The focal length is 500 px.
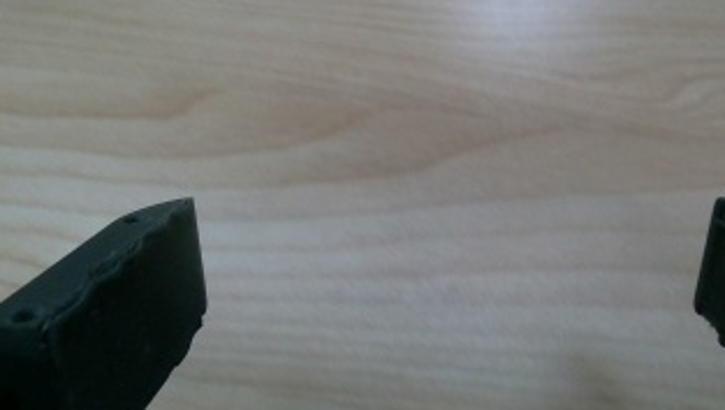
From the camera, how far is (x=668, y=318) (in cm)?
11.8

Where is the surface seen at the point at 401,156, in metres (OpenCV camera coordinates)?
(0.012, -0.014, 0.147)

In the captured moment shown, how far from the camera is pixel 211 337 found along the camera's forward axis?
128 millimetres

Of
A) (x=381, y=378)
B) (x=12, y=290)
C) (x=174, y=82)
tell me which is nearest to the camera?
(x=381, y=378)

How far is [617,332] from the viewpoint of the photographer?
0.12 meters

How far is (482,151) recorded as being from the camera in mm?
146

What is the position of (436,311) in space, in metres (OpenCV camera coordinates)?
(0.019, 0.027, 0.125)

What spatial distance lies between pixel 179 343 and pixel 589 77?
140 millimetres

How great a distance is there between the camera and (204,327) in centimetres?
12.9

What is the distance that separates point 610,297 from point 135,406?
0.11 meters

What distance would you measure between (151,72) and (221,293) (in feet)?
0.28

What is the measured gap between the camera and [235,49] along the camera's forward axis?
174 millimetres

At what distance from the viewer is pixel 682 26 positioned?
6.37 inches

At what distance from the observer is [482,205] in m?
0.14

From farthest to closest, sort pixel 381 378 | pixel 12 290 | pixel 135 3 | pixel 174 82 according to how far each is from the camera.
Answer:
pixel 135 3 → pixel 174 82 → pixel 12 290 → pixel 381 378

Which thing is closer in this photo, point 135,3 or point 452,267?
point 452,267

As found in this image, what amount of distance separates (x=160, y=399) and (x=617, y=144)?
139mm

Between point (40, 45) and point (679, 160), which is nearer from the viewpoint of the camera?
point (679, 160)

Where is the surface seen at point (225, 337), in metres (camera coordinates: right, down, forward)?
(-0.033, 0.032, 0.128)

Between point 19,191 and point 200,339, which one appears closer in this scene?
point 200,339

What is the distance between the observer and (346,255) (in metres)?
0.13

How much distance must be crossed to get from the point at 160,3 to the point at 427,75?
10.4 cm

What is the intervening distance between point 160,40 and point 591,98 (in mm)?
146
